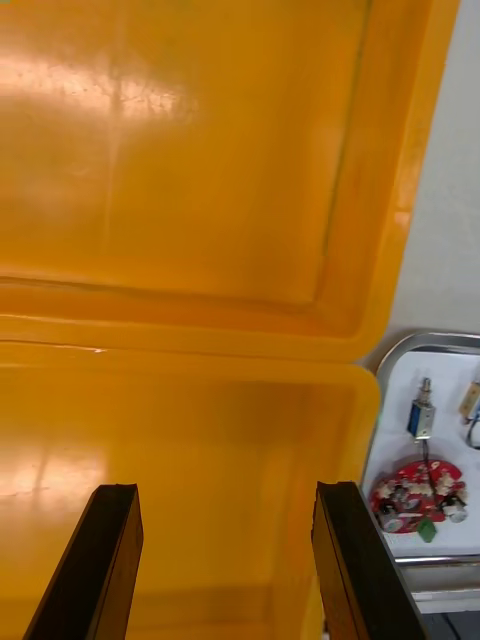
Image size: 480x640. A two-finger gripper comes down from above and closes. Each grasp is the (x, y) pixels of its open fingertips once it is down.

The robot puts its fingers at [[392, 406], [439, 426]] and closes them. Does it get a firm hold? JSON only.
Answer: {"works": true}

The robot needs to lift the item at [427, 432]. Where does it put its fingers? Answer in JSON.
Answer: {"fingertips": [[400, 405], [437, 404]]}

